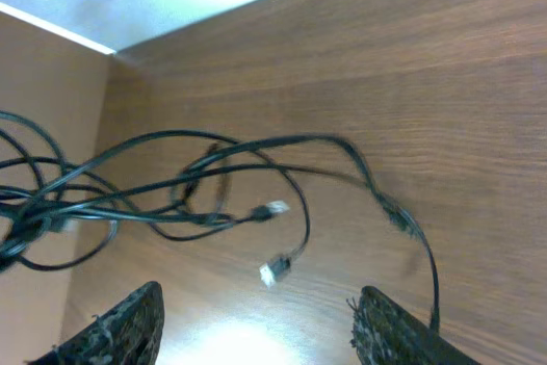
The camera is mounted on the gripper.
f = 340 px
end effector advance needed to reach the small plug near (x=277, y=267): 26 cm.
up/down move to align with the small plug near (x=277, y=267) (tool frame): 21 cm down.
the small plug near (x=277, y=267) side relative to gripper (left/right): Right.
